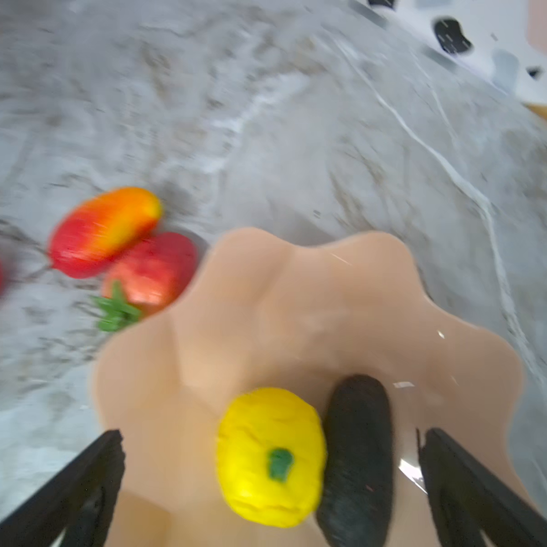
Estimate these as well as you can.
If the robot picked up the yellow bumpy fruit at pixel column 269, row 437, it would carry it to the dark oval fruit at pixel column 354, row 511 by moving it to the right in the frame.
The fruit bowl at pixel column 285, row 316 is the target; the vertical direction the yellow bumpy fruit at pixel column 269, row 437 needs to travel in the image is up.
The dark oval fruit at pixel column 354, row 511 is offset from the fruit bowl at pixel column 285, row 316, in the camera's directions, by 1.4 in to the right, 3.7 in down and 2.1 in back.
